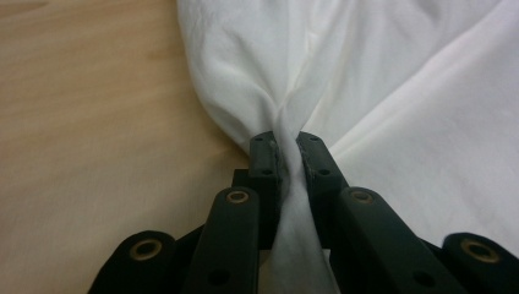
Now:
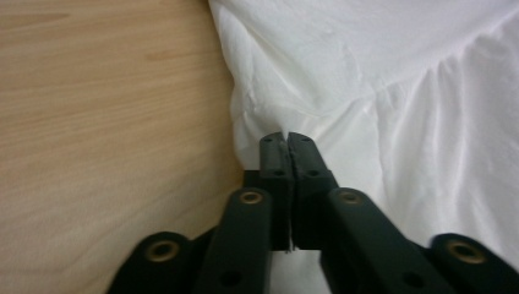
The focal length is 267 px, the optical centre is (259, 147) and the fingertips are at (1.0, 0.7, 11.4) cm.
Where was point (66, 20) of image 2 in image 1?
[44, 9]
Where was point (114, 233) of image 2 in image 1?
out of view
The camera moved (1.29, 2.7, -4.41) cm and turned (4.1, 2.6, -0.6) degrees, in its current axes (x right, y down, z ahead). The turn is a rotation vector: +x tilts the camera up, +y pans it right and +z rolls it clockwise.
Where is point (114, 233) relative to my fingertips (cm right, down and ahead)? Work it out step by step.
Match in image 1: out of view, so can't triangulate
Depth by eye ≈ 12.0 cm
Right of the camera = (x - centre x) · depth / focal length = (114 - 259) · 12.0 / 267 = -6.5 cm
Down from the camera = (y - centre y) · depth / focal length = (233 - 147) · 12.0 / 267 = 3.9 cm
Offset = (right, down, depth) - fingertips = (-6.5, 3.9, 12.0) - (1.0, 0.7, 11.4) = (-7.5, 3.2, 0.6) cm
Is that point where the fingertips would close? no
